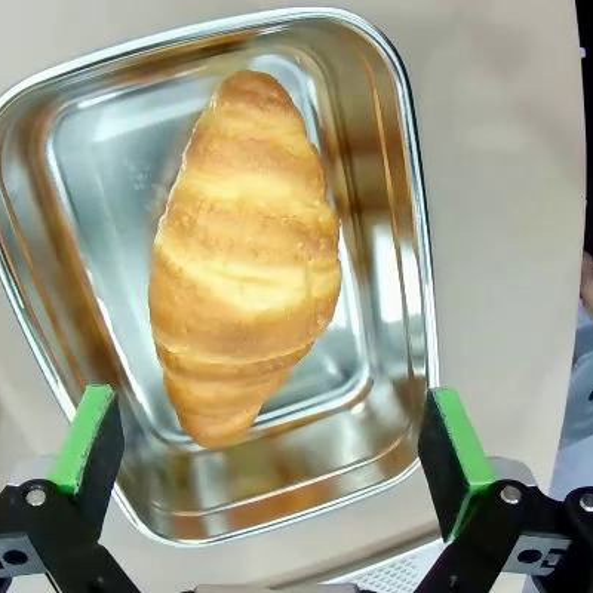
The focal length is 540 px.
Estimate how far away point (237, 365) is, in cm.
17.7
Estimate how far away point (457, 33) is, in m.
0.200
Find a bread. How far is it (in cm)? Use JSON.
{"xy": [245, 254], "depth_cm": 16.1}
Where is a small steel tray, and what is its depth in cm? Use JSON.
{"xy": [107, 150], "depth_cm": 18.6}
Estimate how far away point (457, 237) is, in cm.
23.3
